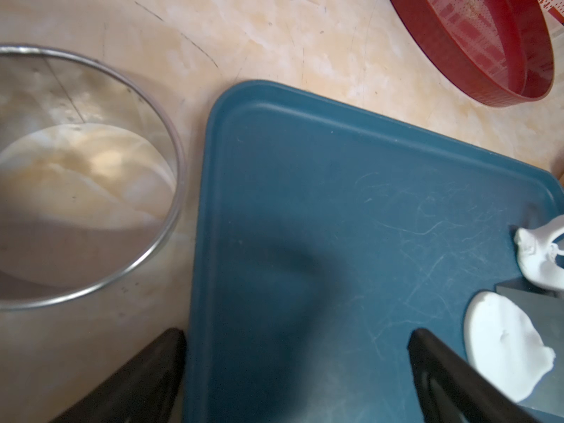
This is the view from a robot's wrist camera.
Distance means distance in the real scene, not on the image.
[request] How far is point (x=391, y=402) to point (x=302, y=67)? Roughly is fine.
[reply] 191 mm
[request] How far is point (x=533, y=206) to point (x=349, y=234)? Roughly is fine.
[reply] 238 mm
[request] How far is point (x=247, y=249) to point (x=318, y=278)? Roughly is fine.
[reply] 40 mm
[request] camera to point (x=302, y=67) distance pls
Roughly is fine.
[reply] 155 mm
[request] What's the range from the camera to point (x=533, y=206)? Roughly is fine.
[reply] 230 mm
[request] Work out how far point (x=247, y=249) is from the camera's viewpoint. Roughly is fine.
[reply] 113 mm
